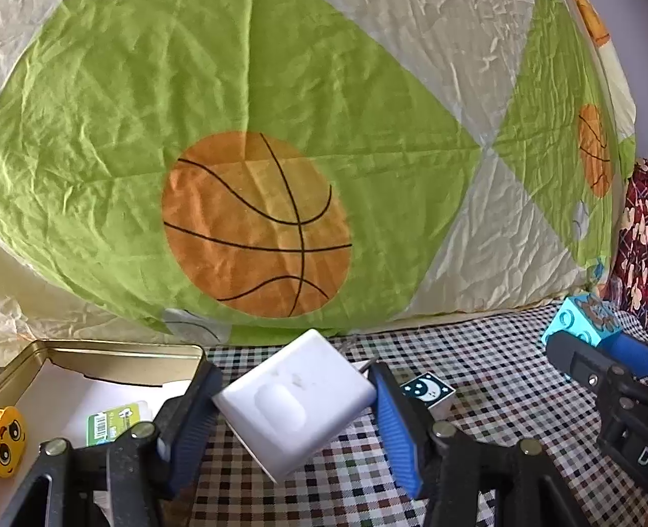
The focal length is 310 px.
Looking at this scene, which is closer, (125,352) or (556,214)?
(125,352)

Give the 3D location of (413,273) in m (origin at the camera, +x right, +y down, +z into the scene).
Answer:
(0.088, 0.009, 0.296)

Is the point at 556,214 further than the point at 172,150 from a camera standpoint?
Yes

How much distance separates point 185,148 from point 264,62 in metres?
0.09

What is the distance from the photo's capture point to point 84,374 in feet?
0.72

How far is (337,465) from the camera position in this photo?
0.572 feet

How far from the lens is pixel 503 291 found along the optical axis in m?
0.35

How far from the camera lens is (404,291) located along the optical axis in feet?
0.98

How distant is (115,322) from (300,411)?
10.14 inches

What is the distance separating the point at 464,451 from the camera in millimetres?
65

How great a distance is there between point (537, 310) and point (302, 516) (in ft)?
1.36

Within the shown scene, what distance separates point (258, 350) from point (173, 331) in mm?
89

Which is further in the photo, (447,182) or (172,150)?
(447,182)

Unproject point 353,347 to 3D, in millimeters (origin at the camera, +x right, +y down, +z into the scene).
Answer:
(31, 86, 313)

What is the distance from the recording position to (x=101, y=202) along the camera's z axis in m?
0.20

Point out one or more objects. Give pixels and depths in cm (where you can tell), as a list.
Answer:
- white charger plug [297,405]: 9.2 cm
- big basketball-print quilt [252,145]: 22.1 cm
- gold tin [109,352]: 22.0 cm
- small moon-print block [430,393]: 20.2 cm
- yellow face brick [4,438]
- green-labelled packet [114,423]: 15.0 cm

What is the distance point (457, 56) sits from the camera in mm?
249

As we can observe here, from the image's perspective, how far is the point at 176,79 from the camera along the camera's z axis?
0.19m
